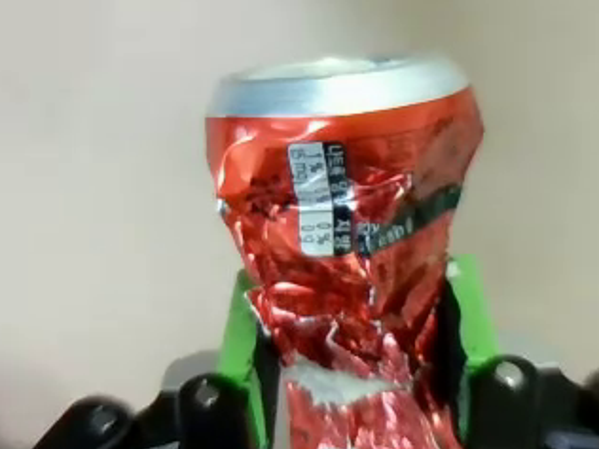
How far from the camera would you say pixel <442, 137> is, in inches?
Looks like 4.5 in.
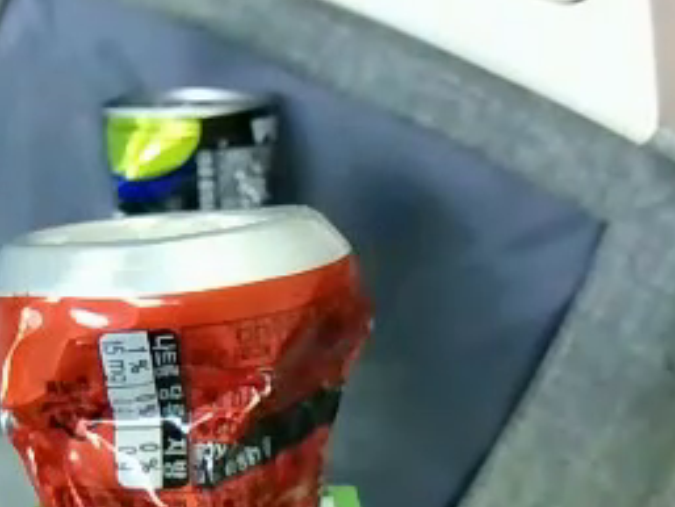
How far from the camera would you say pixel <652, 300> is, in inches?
Looks like 12.0 in.
